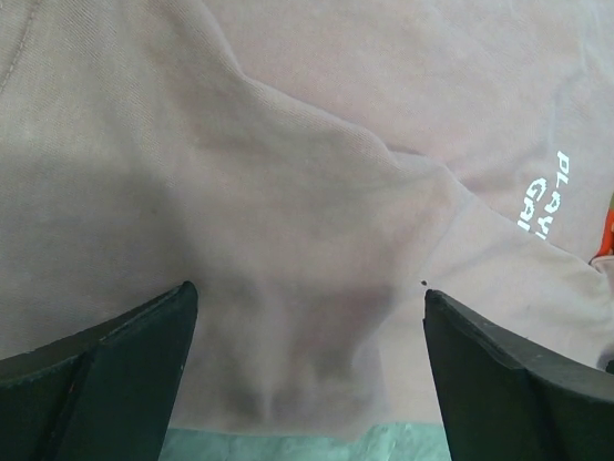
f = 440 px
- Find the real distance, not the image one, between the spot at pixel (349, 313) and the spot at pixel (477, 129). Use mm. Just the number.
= 116
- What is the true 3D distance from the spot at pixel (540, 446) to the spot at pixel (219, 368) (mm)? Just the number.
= 124
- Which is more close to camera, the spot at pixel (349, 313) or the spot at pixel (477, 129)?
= spot at pixel (349, 313)
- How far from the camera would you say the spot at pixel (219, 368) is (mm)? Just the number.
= 166
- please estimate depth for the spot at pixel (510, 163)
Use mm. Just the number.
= 237
